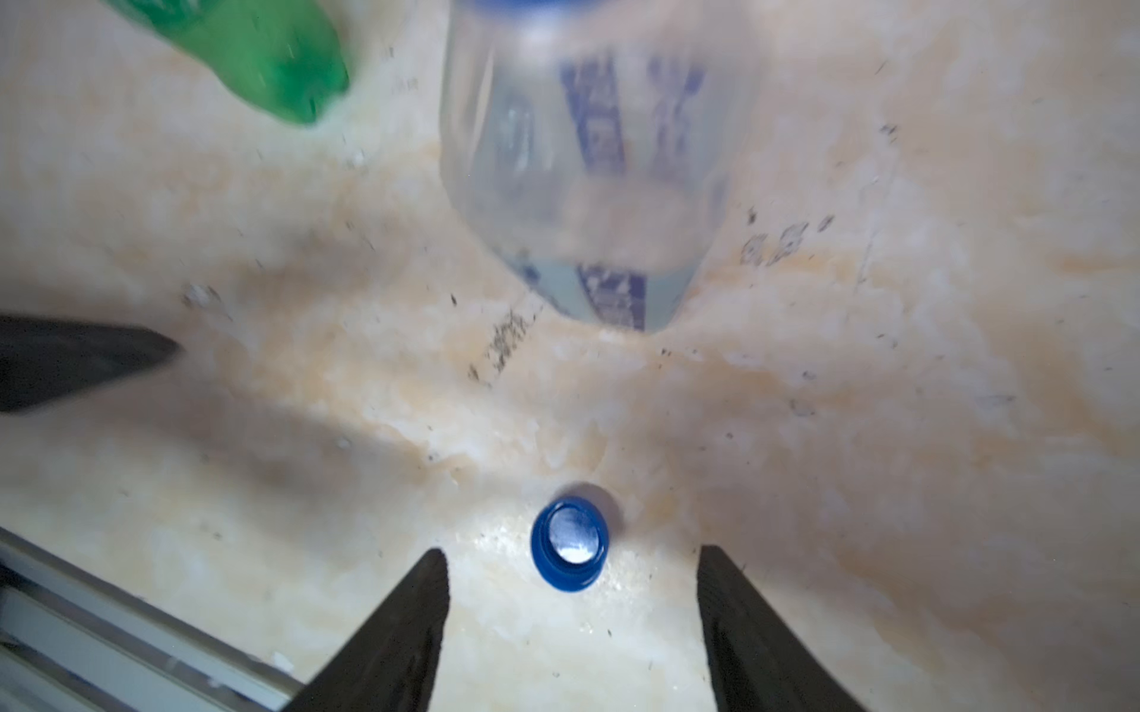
**Question:** how far is the green bottle from the camera along each axis (x right, y down, z forward)? give three numbers in inches.
**Answer:** (-5.6, -5.1, 7.2)

